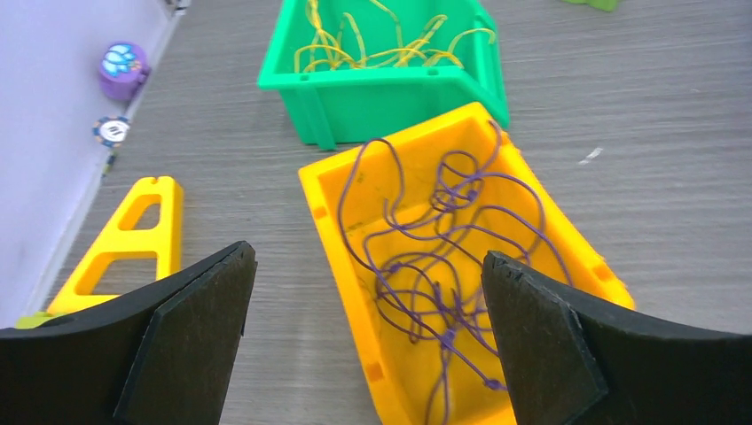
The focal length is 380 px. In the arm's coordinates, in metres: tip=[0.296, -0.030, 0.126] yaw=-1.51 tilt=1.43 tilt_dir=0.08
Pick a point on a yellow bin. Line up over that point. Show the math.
Yellow bin: pixel (413, 362)
Going straight down, the gripper lands at: (395, 335)
Offset right in the picture ≈ 0.011 m
Offset up in the picture ≈ -0.017 m
Picture right, in the arm's axes = (cos(yaw), sin(yaw)) = (cos(-1.51), sin(-1.51)) = (0.061, -0.998)
Picture up, in the arm's axes = (-sin(yaw), cos(yaw)) = (0.998, 0.061)
Move = offset right × picture right + offset up × picture up = 0.011 × (0.061, -0.998) + (-0.017) × (0.998, 0.061) = (-0.016, -0.012) m
New position = tip + move = (0.296, -0.030) + (-0.016, -0.012) = (0.280, -0.042) m
Length of the move = √((-0.016)² + (-0.012)²) = 0.02000 m
Already lined up (within 0.02 m)? 0.02000 ≥ 0.02, so no
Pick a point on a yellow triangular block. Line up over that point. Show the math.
Yellow triangular block: pixel (121, 243)
Going straight down, the gripper lands at: (395, 335)
Offset right in the picture ≈ -0.211 m
Offset up in the picture ≈ 0.075 m
Picture right, in the arm's axes = (cos(yaw), sin(yaw)) = (cos(-1.51), sin(-1.51)) = (0.061, -0.998)
Picture up, in the arm's axes = (-sin(yaw), cos(yaw)) = (0.998, 0.061)
Move = offset right × picture right + offset up × picture up = -0.211 × (0.061, -0.998) + 0.075 × (0.998, 0.061) = (0.062, 0.215) m
New position = tip + move = (0.296, -0.030) + (0.062, 0.215) = (0.358, 0.185) m
Length of the move = √(0.062² + 0.215²) = 0.224 m
Already lined up (within 0.02 m)? 0.224 ≥ 0.02, so no
